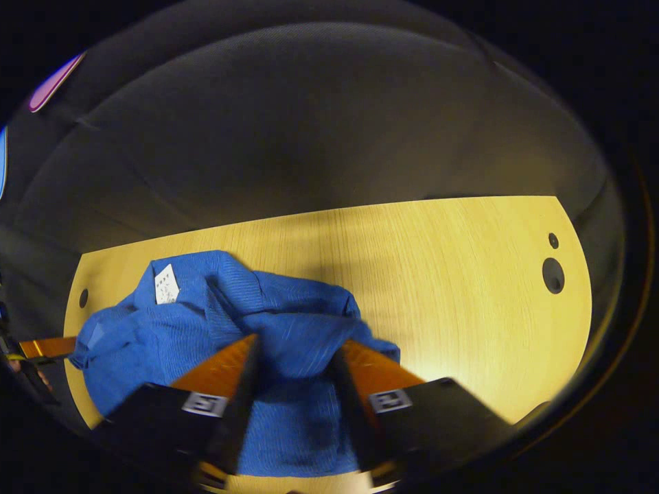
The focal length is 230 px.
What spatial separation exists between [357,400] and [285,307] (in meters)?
0.155

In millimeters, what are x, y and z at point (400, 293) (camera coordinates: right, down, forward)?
(75, 53, 218)

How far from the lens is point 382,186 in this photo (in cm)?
24.2

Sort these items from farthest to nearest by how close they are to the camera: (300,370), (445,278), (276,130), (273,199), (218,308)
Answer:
1. (273,199)
2. (445,278)
3. (218,308)
4. (276,130)
5. (300,370)

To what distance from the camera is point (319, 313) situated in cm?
20.7

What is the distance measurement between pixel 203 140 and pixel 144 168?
83 mm

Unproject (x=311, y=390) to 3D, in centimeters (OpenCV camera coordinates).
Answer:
(-0.7, 10.8, 11.8)

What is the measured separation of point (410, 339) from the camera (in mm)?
190

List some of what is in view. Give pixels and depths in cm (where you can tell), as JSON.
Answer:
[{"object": "garment", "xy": [232, 322]}, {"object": "table", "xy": [452, 289], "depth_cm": 21.1}]

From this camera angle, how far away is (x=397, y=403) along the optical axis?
0.060m

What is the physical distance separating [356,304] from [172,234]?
31.2 cm

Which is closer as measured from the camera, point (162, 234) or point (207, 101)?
point (207, 101)

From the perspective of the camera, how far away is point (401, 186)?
24.3 cm

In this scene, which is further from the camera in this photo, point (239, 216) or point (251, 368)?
point (239, 216)

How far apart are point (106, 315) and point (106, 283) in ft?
0.461

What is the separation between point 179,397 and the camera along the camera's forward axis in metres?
0.051

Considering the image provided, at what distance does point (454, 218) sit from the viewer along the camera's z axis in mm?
259

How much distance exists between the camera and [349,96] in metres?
0.129
